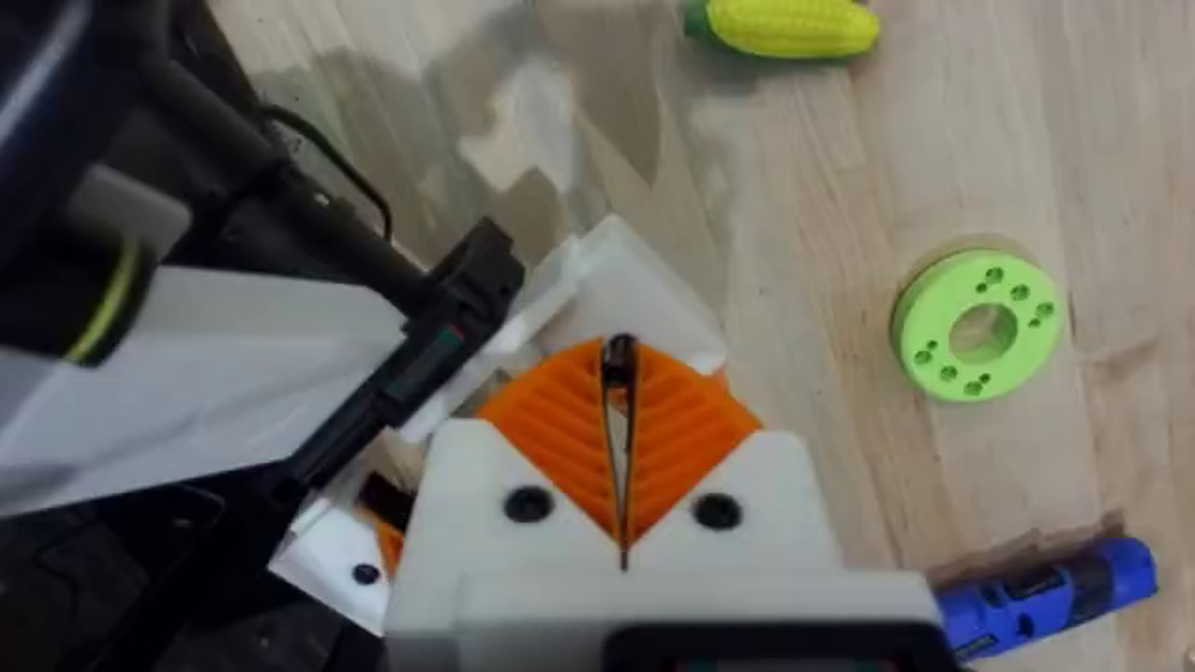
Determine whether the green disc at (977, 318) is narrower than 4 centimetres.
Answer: nope
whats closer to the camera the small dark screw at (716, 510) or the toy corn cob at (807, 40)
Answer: the small dark screw
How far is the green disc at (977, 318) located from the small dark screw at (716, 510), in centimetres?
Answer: 31.6 centimetres
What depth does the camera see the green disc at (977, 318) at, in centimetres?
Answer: 39.6 centimetres
